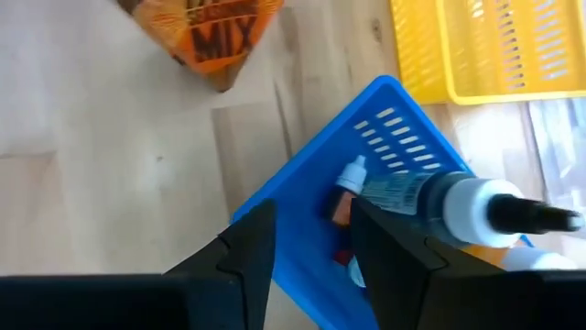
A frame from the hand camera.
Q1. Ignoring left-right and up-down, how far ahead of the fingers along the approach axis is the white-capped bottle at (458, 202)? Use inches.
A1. Approximately 0.4 inches

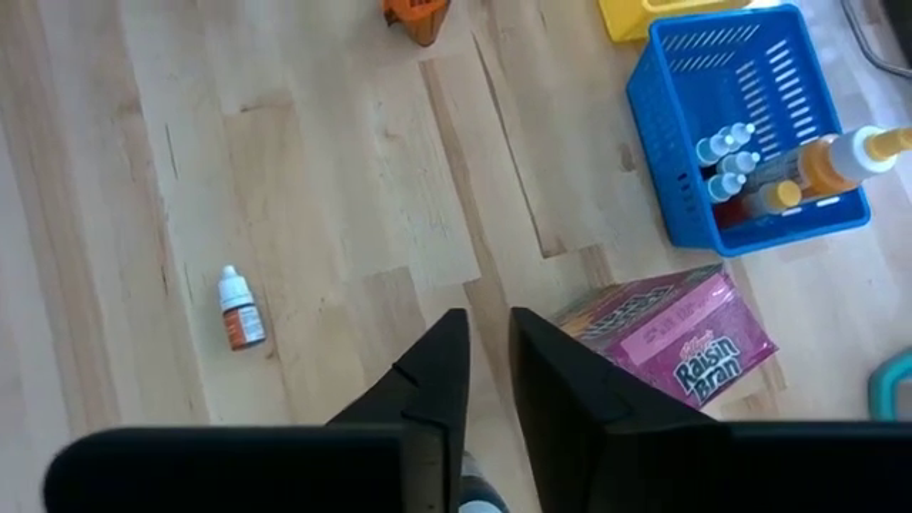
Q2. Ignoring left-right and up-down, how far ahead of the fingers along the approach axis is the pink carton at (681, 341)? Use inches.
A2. Approximately 2.4 inches

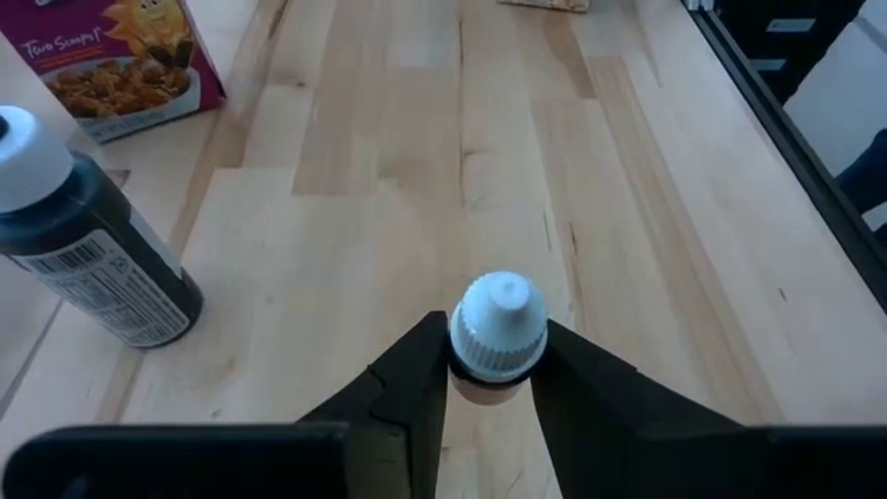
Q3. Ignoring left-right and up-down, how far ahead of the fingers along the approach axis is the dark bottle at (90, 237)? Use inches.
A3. Approximately 1.1 inches

